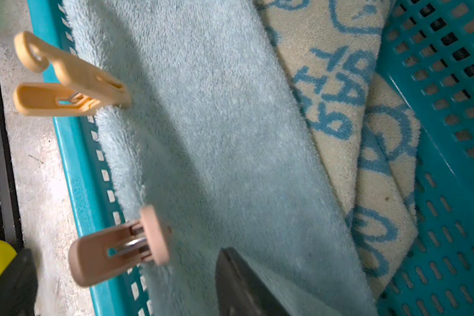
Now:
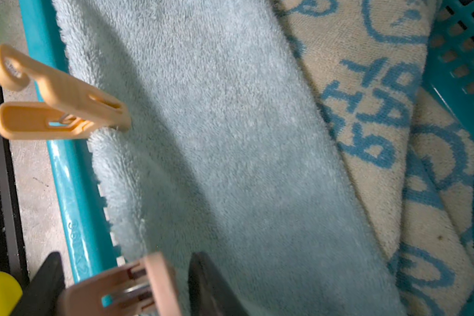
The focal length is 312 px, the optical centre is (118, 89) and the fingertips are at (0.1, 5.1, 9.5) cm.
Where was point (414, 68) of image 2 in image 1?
[370, 55]
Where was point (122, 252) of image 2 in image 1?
[124, 212]
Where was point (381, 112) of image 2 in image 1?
[342, 93]
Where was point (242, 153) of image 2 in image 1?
[227, 127]
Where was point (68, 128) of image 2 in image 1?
[75, 106]
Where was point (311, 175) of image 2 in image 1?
[284, 145]
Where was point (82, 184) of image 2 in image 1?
[86, 156]
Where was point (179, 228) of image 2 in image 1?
[173, 194]
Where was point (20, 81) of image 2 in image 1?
[41, 63]
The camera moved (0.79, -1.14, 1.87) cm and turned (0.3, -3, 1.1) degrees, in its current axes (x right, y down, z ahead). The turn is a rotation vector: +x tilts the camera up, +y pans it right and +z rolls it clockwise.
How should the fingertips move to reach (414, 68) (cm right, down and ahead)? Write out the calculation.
Same point in image 1: (370, 55)
Lens distortion: small
With the camera's turn undone = (370, 55) rotated by (-0.3, 3, -1.1) degrees = (397, 50)
Parallax in y = 50 − 68 = -18 px
Pixels from centre = 50 − 89 = -39 px
Depth = (focal length × move down − pixels from centre × move ahead) / parallax = (312 × (-1.14) − (-39) × 1.87) / (-18) = (-355.68 − (-72.93)) / (-18) = -282.75 / (-18) = 15.7 cm
Right of the camera = (x − centre x) × depth / focal length = (414 − 118) × 15.7 / 312 = 14.9 cm
Down from the camera = (y − centre y) × depth / focal length = (68 − 89) × 15.7 / 312 = -1.1 cm
From the fingertips = (right, down, depth) − fingertips = (14.9, -1.1, 15.7) − (0.1, 5.1, 9.5) = (14.8, -6.2, 6.2) cm
Would closing now pinch that exact spot? no
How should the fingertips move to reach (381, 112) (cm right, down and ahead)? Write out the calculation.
Same point in image 1: (342, 93)
Lens distortion: small
With the camera's turn undone = (342, 93) rotated by (-0.3, 3, -1.1) degrees = (368, 90)
Parallax in y = 90 − 112 = -22 px
Pixels from centre = 90 − 89 = 1 px
Depth = (focal length × move down − pixels from centre × move ahead) / parallax = (312 × (-1.14) − 1 × 1.87) / (-22) = (-355.68 − 1.87) / (-22) = -357.55 / (-22) = 16.3 cm
Right of the camera = (x − centre x) × depth / focal length = (381 − 118) × 16.3 / 312 = 13.7 cm
Down from the camera = (y − centre y) × depth / focal length = (112 − 89) × 16.3 / 312 = 1.2 cm
From the fingertips = (right, down, depth) − fingertips = (13.7, 1.2, 16.3) − (0.1, 5.1, 9.5) = (13.6, -3.9, 6.8) cm
Would closing now pinch that exact spot? no
